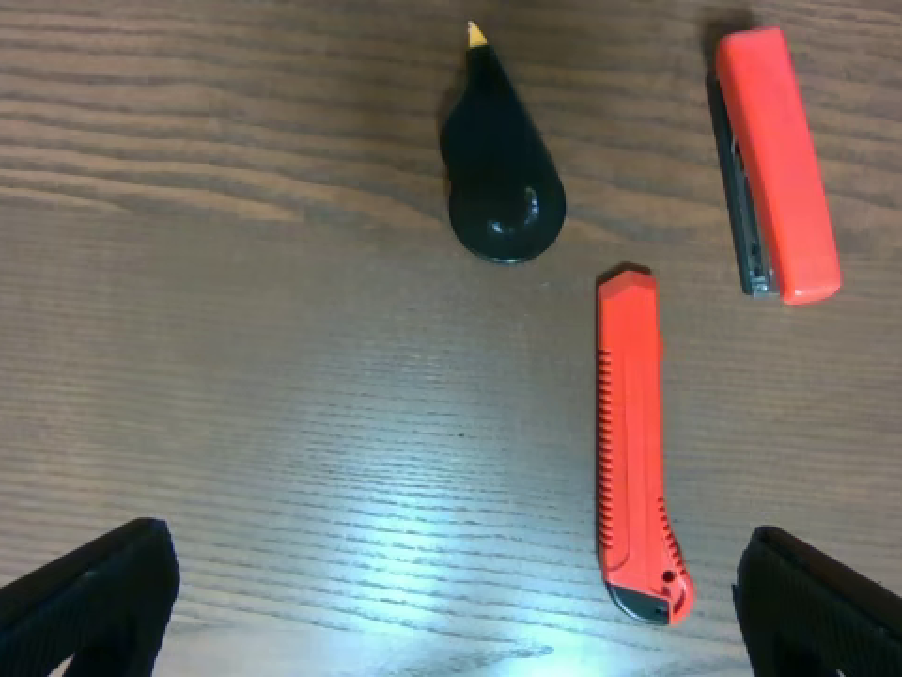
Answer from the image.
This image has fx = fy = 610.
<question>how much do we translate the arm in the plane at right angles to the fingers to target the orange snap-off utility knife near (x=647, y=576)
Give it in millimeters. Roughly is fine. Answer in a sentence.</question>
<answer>For a straight-on approach to the orange snap-off utility knife near (x=647, y=576), shift the end effector 81 mm right and 128 mm down.</answer>
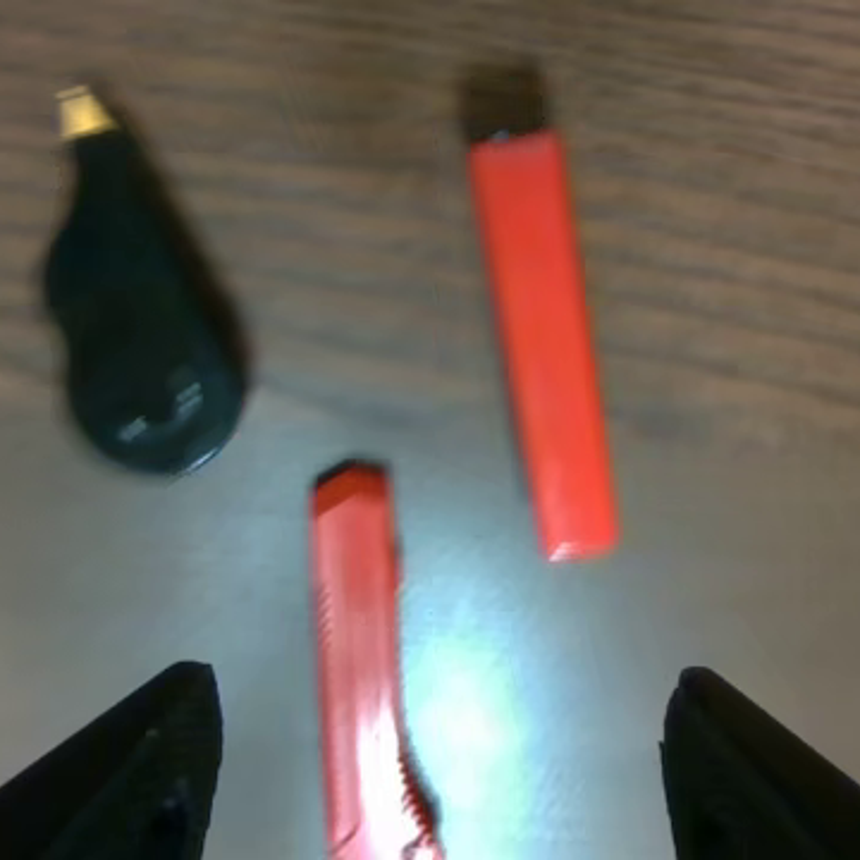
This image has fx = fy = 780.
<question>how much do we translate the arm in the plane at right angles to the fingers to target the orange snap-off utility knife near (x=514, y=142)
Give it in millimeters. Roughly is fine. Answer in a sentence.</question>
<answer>For a straight-on approach to the orange snap-off utility knife near (x=514, y=142), shift the end effector 18 mm right and 53 mm up.</answer>
